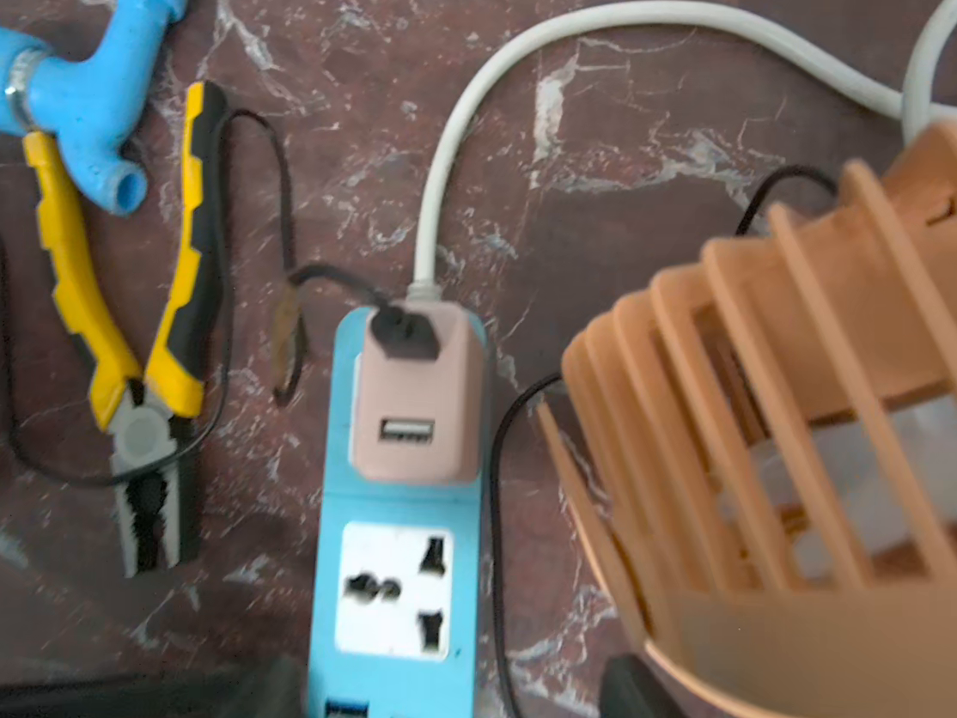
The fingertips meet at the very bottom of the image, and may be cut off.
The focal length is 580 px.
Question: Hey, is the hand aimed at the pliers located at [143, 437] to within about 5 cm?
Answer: No

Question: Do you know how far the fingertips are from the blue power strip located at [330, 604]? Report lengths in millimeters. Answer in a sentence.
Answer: Distance from the claw tips to the blue power strip located at [330, 604] is estimated at 87 mm.

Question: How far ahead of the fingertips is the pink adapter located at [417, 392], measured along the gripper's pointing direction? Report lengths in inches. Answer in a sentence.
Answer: Ignoring sideways offset, the pink adapter located at [417, 392] is ahead of the fingertips along the approach axis by 2.1 in.

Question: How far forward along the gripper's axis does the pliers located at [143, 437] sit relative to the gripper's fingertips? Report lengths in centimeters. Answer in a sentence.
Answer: The approach depth from the fingertips to the pliers located at [143, 437] is about 10.8 cm.

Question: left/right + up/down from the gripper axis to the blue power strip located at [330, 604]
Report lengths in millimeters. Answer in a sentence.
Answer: To line the gripper up with the blue power strip located at [330, 604] in its own frame, it should move 37 mm left and 51 mm down.

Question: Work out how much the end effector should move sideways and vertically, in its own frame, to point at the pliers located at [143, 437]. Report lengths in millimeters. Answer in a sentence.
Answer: In the gripper's frame, pointing the fingers straight at the pliers located at [143, 437] calls for a shift of 110 mm left and 27 mm down.

